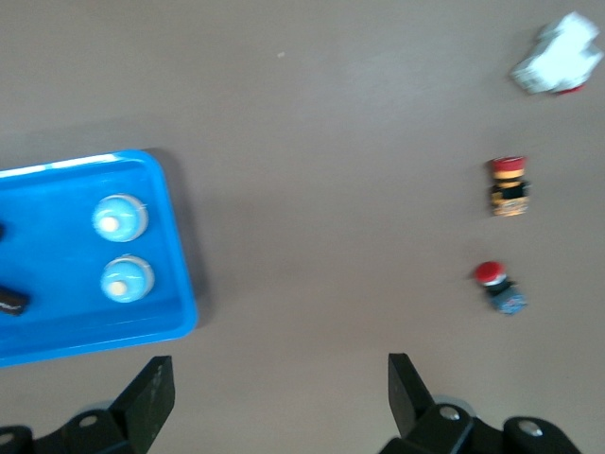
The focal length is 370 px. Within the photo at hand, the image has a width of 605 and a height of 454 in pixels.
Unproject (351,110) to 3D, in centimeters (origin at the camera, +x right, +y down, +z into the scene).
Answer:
(6.1, -15.5, 47.9)

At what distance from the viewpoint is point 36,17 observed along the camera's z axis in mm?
443

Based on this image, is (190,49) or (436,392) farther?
(436,392)

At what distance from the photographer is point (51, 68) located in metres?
0.456

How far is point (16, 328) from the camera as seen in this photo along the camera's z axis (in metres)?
0.527

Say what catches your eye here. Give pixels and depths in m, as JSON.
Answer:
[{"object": "bells", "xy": [118, 217], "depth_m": 0.461}, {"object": "tray", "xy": [180, 273], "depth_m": 0.489}, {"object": "red button", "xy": [497, 288], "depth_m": 0.521}]

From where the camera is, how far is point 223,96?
470mm

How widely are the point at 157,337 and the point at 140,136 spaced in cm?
27.4

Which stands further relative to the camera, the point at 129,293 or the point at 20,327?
the point at 20,327

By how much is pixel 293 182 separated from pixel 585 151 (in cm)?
40.7

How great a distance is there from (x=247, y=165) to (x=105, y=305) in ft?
0.955

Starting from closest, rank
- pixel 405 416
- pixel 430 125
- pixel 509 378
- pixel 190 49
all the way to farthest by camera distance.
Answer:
pixel 405 416
pixel 190 49
pixel 430 125
pixel 509 378

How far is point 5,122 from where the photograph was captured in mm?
468

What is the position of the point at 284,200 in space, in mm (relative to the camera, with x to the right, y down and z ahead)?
(-28, -39, 503)

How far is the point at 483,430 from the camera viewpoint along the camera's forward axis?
0.338 feet

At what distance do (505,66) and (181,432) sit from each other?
717mm

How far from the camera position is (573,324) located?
1.845 ft

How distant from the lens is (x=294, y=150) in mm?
488
